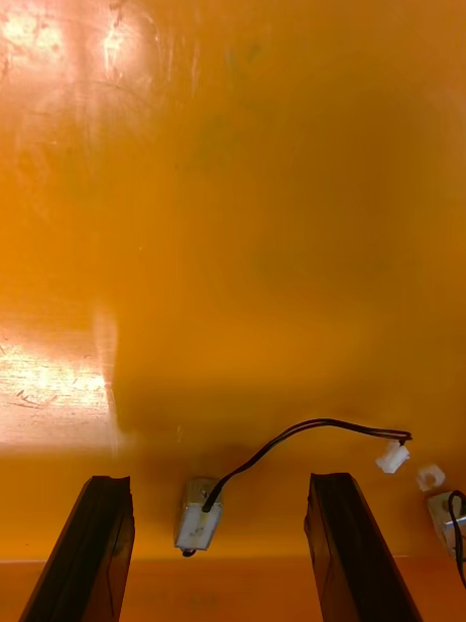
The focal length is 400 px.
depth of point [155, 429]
11 cm
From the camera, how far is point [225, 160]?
8 cm
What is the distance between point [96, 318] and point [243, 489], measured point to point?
7 cm
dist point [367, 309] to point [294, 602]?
11 cm
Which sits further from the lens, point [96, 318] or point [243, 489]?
Point [243, 489]
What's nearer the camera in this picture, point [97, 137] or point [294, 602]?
Point [97, 137]
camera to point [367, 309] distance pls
10 cm
